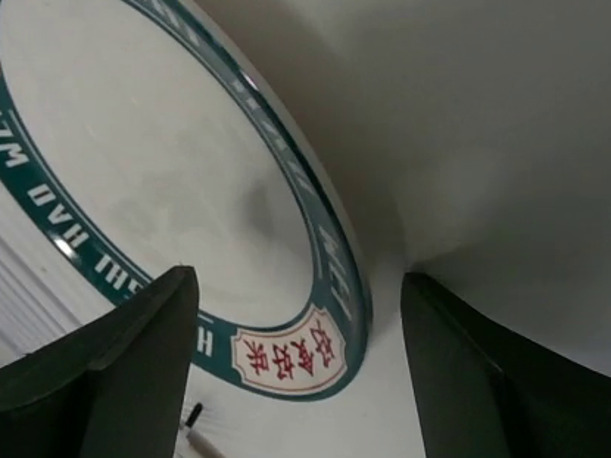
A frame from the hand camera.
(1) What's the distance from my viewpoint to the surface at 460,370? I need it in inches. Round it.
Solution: About 4 in from the camera.
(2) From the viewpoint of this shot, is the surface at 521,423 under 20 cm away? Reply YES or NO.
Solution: YES
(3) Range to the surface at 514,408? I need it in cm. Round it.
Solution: 7 cm, roughly.
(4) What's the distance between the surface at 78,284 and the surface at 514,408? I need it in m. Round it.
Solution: Around 0.29 m, point to point.
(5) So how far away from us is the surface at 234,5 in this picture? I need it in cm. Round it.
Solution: Depth: 12 cm.
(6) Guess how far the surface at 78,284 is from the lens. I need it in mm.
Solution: Around 321 mm.
